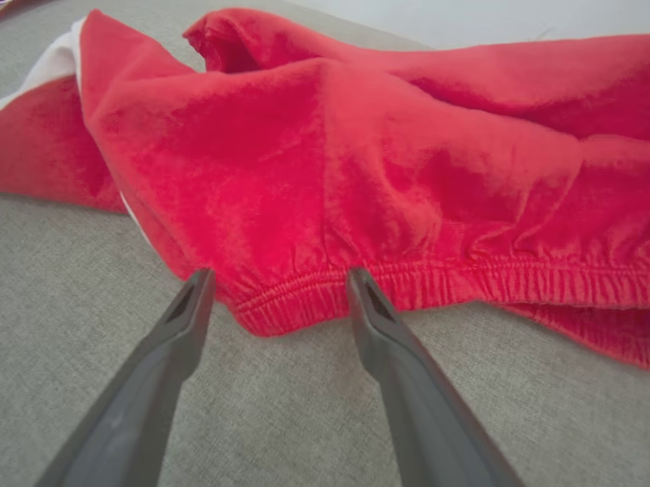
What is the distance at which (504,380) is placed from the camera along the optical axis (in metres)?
0.117

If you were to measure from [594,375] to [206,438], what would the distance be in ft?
0.443

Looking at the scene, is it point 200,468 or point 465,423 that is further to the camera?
point 200,468

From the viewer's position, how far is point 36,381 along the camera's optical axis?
101 millimetres

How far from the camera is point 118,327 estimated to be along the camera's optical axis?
114 millimetres

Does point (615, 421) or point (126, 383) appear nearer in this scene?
point (126, 383)

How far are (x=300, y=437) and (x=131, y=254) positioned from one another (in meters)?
0.095

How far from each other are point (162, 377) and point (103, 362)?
57 mm

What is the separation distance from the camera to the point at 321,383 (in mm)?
111

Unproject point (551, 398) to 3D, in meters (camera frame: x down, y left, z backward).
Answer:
(0.053, -0.077, -0.118)

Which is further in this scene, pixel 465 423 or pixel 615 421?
pixel 615 421

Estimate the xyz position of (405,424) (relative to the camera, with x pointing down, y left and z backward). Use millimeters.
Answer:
(36, -16, -68)

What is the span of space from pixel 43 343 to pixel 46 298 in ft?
0.058

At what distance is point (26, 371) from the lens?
10.2 cm

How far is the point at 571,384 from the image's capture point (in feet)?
0.399

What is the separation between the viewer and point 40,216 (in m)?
0.131

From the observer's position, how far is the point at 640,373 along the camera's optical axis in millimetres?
128

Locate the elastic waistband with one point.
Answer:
(468, 285)
